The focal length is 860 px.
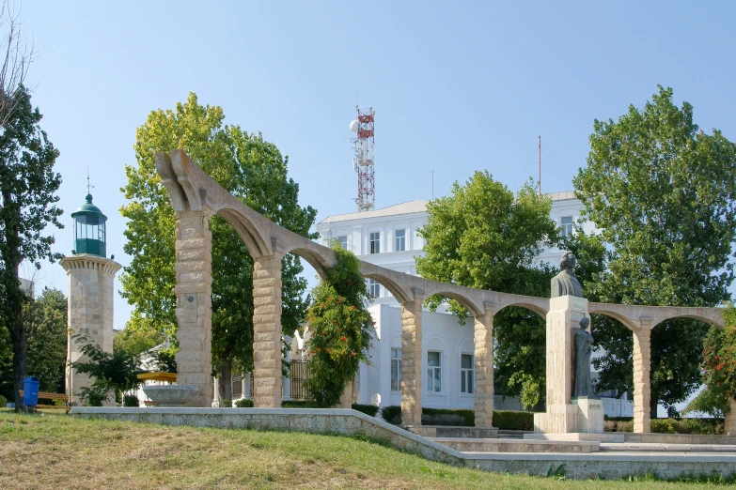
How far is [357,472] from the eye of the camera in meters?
11.4

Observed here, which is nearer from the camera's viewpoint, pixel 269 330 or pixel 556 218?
pixel 269 330

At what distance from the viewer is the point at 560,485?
1290 centimetres

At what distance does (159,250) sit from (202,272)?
32.4 ft

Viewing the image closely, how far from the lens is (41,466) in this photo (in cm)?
1016

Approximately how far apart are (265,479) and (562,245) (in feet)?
87.0

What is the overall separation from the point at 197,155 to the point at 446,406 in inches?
617

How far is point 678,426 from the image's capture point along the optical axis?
1177 inches

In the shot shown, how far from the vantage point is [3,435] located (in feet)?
36.4

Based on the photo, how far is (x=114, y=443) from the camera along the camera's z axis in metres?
11.3

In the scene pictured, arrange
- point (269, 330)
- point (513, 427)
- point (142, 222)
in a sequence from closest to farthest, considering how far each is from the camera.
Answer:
1. point (269, 330)
2. point (142, 222)
3. point (513, 427)

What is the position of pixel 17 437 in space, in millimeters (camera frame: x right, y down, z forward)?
(-4520, 2490, 11070)

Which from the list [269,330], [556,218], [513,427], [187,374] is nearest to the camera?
[187,374]

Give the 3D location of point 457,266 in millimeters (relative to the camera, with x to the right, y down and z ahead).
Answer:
(3588, 850, 34500)

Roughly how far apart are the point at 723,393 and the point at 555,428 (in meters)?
11.2

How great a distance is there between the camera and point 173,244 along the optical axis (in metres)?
25.9

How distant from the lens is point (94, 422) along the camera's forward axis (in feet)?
40.1

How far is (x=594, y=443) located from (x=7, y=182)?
49.0 ft

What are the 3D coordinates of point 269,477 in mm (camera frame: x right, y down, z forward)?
(-1226, 2889, 10664)

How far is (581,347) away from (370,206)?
3583 centimetres

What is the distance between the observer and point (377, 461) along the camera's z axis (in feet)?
40.2

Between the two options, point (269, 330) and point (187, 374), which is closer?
point (187, 374)

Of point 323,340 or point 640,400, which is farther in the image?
point 640,400
